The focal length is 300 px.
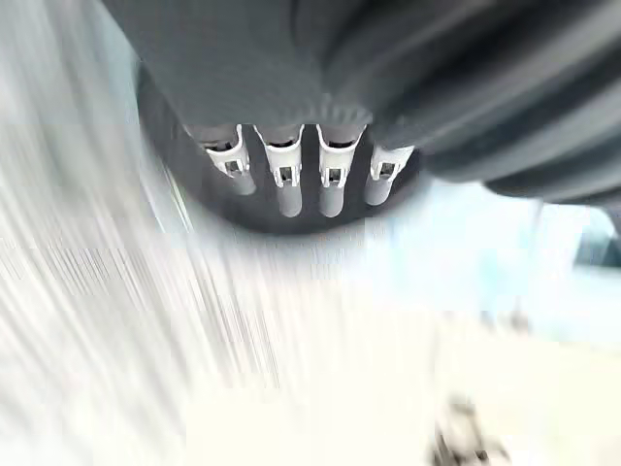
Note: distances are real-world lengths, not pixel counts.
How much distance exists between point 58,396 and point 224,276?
0.362 m

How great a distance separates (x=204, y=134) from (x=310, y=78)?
0.052 m

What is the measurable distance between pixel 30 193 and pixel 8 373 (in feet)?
0.915

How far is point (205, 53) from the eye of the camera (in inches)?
2.82

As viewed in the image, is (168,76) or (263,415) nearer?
(168,76)

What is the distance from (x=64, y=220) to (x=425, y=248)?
0.536 m

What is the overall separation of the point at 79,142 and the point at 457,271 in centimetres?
56.9

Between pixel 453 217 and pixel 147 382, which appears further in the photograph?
pixel 147 382

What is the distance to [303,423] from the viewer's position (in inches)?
45.11

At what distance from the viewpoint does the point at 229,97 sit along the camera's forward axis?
0.277ft

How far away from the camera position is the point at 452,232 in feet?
0.965

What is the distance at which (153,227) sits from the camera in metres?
0.589

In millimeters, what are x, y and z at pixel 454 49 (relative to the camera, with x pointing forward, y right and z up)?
(48, 21, 31)

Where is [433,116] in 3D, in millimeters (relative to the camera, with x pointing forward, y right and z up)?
(61, 23, 27)

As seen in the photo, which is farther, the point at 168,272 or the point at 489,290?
the point at 168,272

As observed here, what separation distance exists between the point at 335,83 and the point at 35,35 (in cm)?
57.2

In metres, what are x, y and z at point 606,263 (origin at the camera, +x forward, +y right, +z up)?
(0.243, 0.232, -0.011)

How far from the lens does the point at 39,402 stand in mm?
502

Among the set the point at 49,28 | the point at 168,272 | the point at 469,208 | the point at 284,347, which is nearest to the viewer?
the point at 469,208

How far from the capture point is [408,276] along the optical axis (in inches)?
13.47

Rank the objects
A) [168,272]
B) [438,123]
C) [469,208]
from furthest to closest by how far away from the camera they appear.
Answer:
[168,272]
[469,208]
[438,123]

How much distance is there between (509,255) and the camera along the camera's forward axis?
0.278 meters

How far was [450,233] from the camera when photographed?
0.296m
